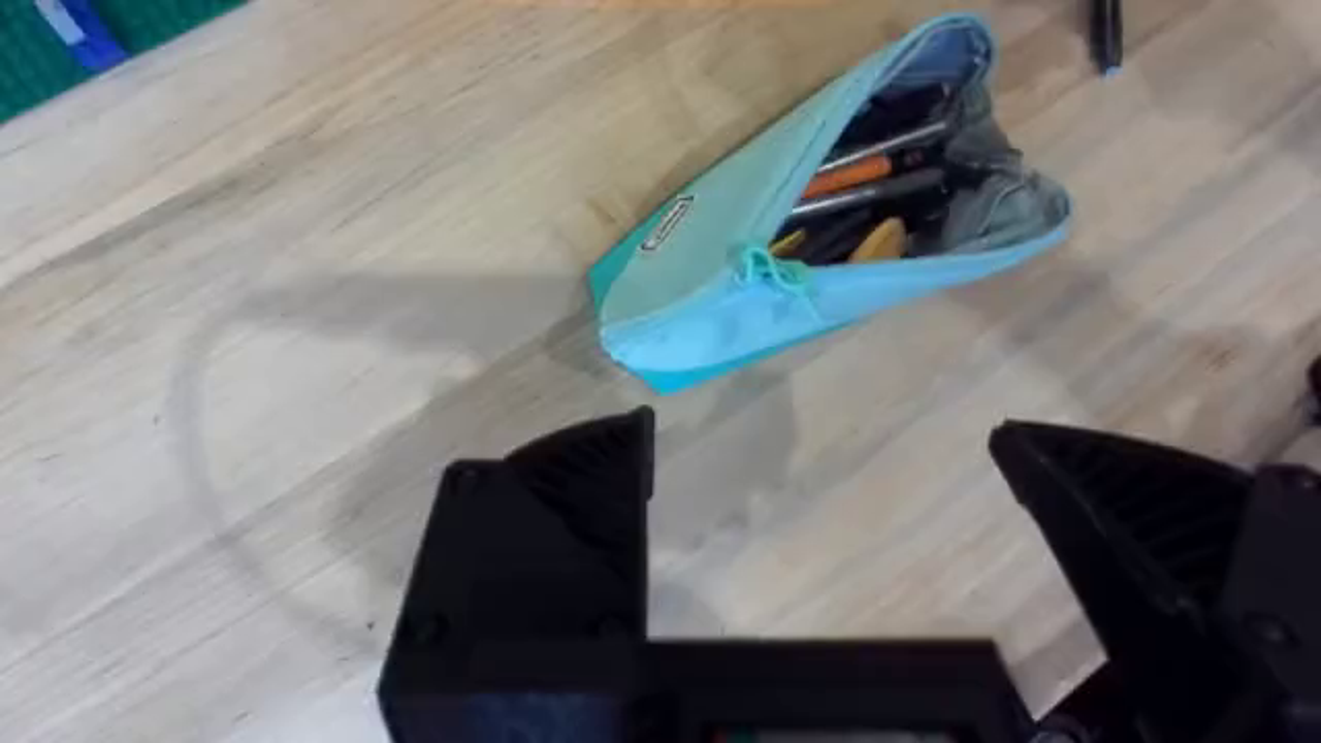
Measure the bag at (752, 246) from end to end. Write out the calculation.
True size ≈ 22.8 cm
Edges: (600, 319), (999, 130)
Size in the image = √((999 − 600)² + (319 − 130)²) = 441 px
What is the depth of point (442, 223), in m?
0.37
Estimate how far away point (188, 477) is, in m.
0.34
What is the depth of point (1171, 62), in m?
0.47
